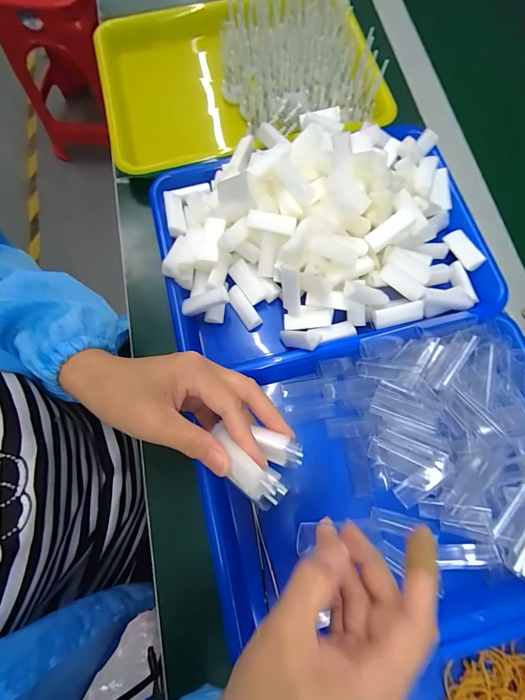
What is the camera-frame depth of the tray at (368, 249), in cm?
34.4
